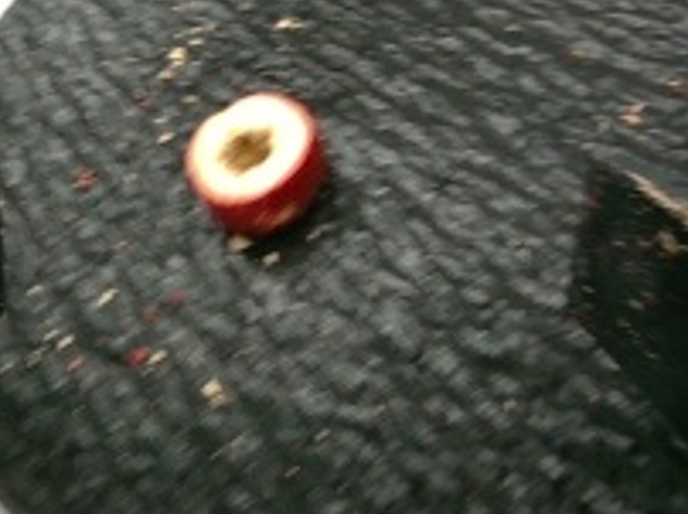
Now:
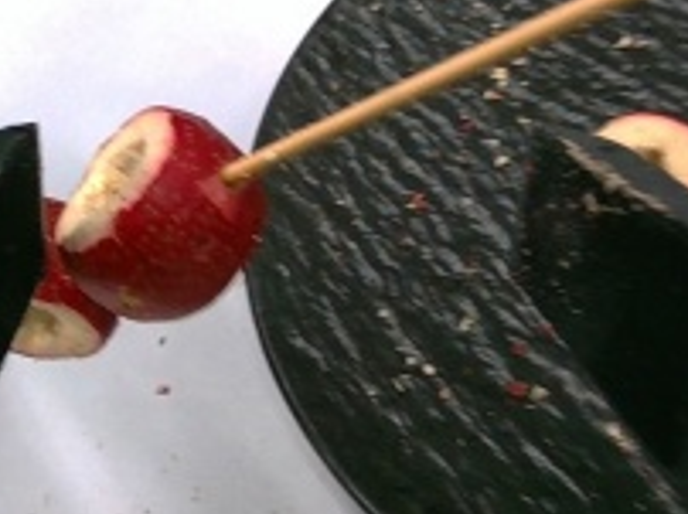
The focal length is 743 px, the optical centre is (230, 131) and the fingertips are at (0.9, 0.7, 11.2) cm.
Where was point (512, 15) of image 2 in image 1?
out of view
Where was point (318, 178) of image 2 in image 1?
out of view
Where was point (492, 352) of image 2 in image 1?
[125, 321]
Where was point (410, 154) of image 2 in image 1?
[86, 133]
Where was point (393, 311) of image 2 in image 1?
[46, 287]
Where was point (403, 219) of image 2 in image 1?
[71, 197]
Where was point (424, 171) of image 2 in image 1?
[96, 150]
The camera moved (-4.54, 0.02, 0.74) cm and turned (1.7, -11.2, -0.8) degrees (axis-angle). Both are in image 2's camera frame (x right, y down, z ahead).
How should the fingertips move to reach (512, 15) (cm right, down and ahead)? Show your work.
In image 1: out of view, so can't triangulate
Depth ≈ 20.4 cm
Right of the camera = (x - centre x) × depth / focal length = (512 - 230) × 20.4 / 743 = 7.7 cm
Down from the camera = (y - centre y) × depth / focal length = (15 - 131) × 20.4 / 743 = -3.2 cm
From the fingertips = (right, down, depth) - fingertips = (7.7, -3.2, 20.4) - (0.9, 0.7, 11.2) = (6.8, -3.9, 9.2) cm
Is that point where the fingertips would close? no
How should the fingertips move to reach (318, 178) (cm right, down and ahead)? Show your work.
In image 1: out of view, so can't triangulate
Depth ≈ 19.3 cm
Right of the camera = (x - centre x) × depth / focal length = (318 - 230) × 19.3 / 743 = 2.3 cm
Down from the camera = (y - centre y) × depth / focal length = (178 - 131) × 19.3 / 743 = 1.2 cm
From the fingertips = (right, down, depth) - fingertips = (2.3, 1.2, 19.3) - (0.9, 0.7, 11.2) = (1.4, 0.5, 8.1) cm
Is that point where the fingertips would close? no
